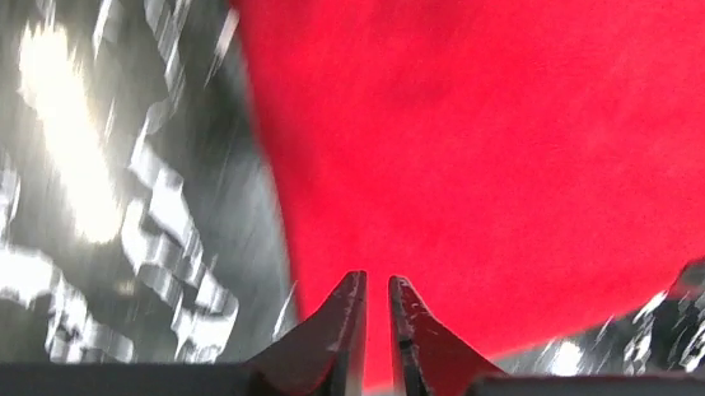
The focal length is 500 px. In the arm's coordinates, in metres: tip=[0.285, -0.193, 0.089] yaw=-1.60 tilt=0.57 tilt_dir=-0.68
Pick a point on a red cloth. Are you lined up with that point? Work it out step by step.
Red cloth: pixel (499, 98)
Spot straight below the gripper: (319, 204)
Gap right in the picture ≈ 0.083 m
Gap up in the picture ≈ 0.040 m
Picture right, in the arm's axes = (cos(yaw), sin(yaw)) = (cos(-1.60), sin(-1.60)) = (-0.029, -1.000)
Picture up, in the arm's axes = (-sin(yaw), cos(yaw)) = (1.000, -0.029)
Move = gap right × picture right + gap up × picture up = 0.083 × (-0.029, -1.000) + 0.040 × (1.000, -0.029) = (0.038, -0.084) m
New position = tip + move = (0.285, -0.193) + (0.038, -0.084) = (0.323, -0.277) m
Distance to move = √(0.038² + (-0.084)²) = 0.092 m
Lined up (within 0.02 m)? 0.092 ≥ 0.02, so no
